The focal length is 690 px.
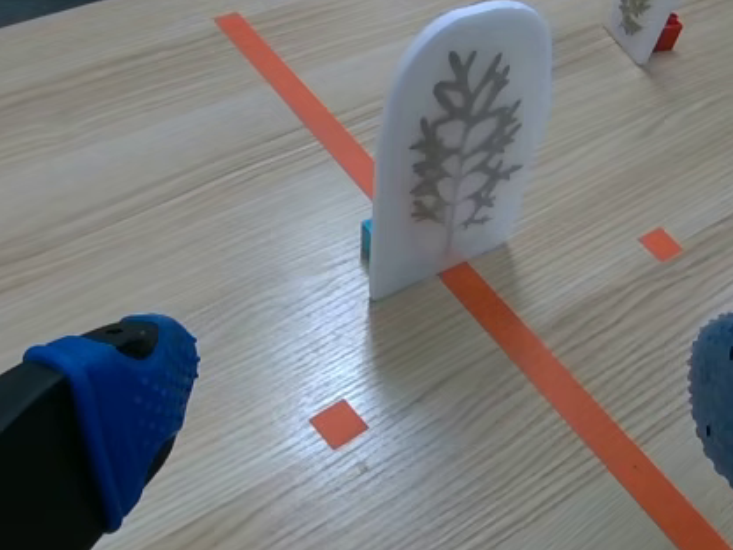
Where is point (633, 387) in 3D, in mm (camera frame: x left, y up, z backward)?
(-132, -56, -334)

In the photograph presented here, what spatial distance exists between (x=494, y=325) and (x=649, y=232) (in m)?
0.116

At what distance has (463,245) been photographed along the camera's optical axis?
37.0 cm

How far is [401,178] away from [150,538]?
0.189m

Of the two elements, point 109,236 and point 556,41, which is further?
point 556,41

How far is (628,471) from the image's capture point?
30.8 centimetres

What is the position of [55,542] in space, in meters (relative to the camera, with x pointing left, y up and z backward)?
(0.038, -0.033, -0.084)

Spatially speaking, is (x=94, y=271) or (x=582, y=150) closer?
(x=94, y=271)

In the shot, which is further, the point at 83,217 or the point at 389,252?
the point at 83,217

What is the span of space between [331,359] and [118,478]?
24.9 centimetres

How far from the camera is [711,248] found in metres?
0.388

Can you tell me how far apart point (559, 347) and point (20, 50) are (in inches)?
16.00

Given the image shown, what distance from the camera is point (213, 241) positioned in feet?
1.264

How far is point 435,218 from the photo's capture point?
0.342 metres

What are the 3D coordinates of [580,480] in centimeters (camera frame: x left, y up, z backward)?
(-9.7, -9.3, -30.5)

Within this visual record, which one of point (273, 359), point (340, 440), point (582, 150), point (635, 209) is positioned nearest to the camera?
point (340, 440)

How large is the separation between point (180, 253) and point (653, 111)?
0.316 metres

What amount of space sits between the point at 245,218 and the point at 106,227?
7.6 centimetres

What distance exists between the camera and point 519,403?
0.328m

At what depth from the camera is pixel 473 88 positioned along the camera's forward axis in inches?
11.52

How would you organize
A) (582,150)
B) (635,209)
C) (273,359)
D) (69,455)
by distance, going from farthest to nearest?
(582,150), (635,209), (273,359), (69,455)

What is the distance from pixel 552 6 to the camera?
1.728 ft

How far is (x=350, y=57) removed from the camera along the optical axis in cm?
48.5
